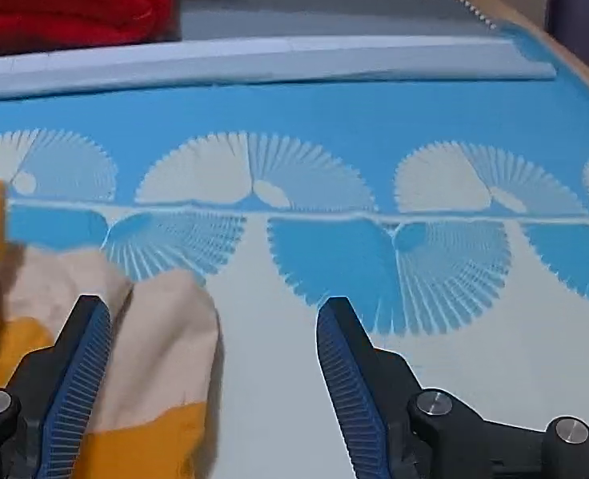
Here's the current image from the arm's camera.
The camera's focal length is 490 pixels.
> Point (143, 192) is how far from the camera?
53.7 cm
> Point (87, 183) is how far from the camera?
53.9 cm
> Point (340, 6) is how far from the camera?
110.3 cm
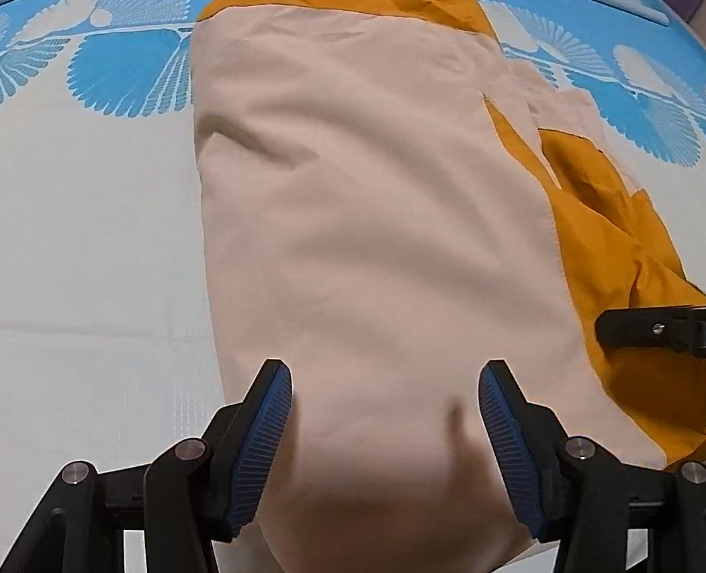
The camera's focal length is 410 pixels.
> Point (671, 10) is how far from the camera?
69.6 cm
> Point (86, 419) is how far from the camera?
19.1 cm
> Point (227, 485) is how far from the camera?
7.3 cm
